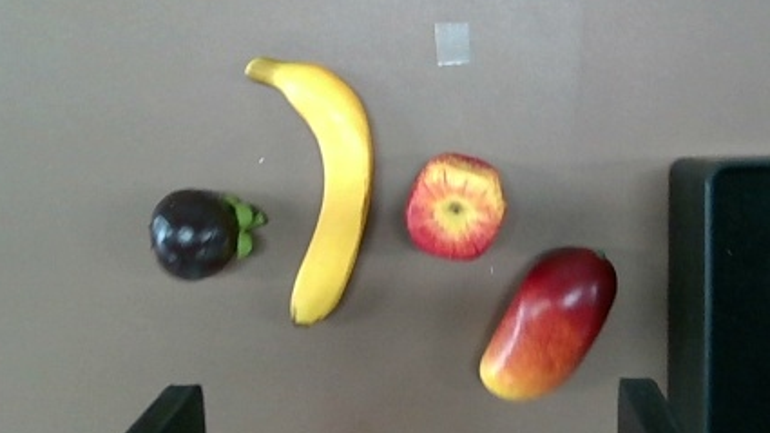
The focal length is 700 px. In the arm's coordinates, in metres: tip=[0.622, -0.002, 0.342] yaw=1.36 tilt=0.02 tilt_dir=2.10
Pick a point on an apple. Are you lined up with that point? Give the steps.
Apple: at (455, 203)
Spot straight below the gripper: (438, 196)
Gap right in the picture ≈ 0.011 m
Gap up in the picture ≈ -0.006 m
Picture right, in the arm's axes = (cos(yaw), sin(yaw)) = (cos(1.36), sin(1.36)) = (0.209, 0.978)
Picture up, in the arm's axes = (-sin(yaw), cos(yaw)) = (-0.978, 0.209)
Move = gap right × picture right + gap up × picture up = 0.011 × (0.209, 0.978) + (-0.006) × (-0.978, 0.209) = (0.008, 0.010) m
Goal = tip + move = (0.622, -0.002) + (0.008, 0.010) = (0.630, 0.008) m
Distance to move = √(0.008² + 0.010²) = 0.013 m
Lined up (within 0.02 m)? 0.013 < 0.02, so yes
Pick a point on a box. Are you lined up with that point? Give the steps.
Box: at (685, 290)
Spot straight below the gripper: (438, 196)
Gap right in the picture ≈ 0.165 m
Gap up in the picture ≈ -0.071 m
Picture right, in the arm's axes = (cos(yaw), sin(yaw)) = (cos(1.36), sin(1.36)) = (0.209, 0.978)
Picture up, in the arm's axes = (-sin(yaw), cos(yaw)) = (-0.978, 0.209)
Move = gap right × picture right + gap up × picture up = 0.165 × (0.209, 0.978) + (-0.071) × (-0.978, 0.209) = (0.104, 0.147) m
Goal = tip + move = (0.622, -0.002) + (0.104, 0.147) = (0.726, 0.145) m
Distance to move = √(0.104² + 0.147²) = 0.180 m
Lined up (within 0.02 m)? 0.180 ≥ 0.02, so no
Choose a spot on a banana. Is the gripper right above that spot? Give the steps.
Banana: at (330, 191)
Spot straight below the gripper: (438, 196)
Gap right in the picture ≈ -0.073 m
Gap up in the picture ≈ 0.001 m
Picture right, in the arm's axes = (cos(yaw), sin(yaw)) = (cos(1.36), sin(1.36)) = (0.209, 0.978)
Picture up, in the arm's axes = (-sin(yaw), cos(yaw)) = (-0.978, 0.209)
Move = gap right × picture right + gap up × picture up = -0.073 × (0.209, 0.978) + 0.001 × (-0.978, 0.209) = (-0.016, -0.071) m
Goal = tip + move = (0.622, -0.002) + (-0.016, -0.071) = (0.606, -0.073) m
Distance to move = √((-0.016)² + (-0.071)²) = 0.073 m
Lined up (within 0.02 m)? 0.073 ≥ 0.02, so no
